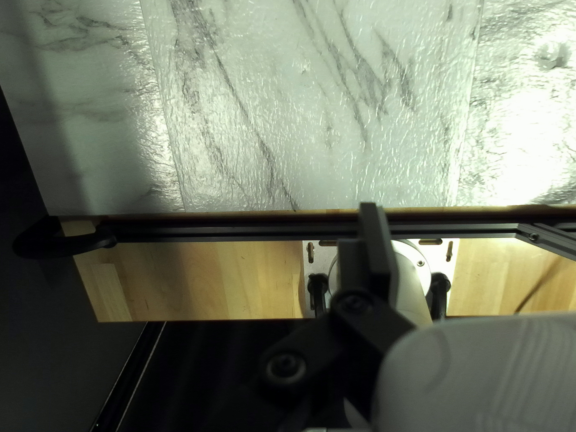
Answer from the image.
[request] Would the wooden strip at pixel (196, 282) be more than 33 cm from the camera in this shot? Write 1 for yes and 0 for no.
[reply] 1
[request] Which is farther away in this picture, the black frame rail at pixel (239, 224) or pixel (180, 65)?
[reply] the black frame rail at pixel (239, 224)
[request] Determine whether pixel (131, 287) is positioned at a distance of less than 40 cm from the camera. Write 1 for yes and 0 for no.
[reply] 0
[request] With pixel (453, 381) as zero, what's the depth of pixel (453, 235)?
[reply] 41.1 cm
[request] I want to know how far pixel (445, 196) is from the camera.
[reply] 47.6 cm
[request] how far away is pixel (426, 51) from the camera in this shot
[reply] 40.5 cm
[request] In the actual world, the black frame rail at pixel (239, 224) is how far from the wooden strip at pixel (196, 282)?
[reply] 11.6 cm
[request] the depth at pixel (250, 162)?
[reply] 47.5 cm
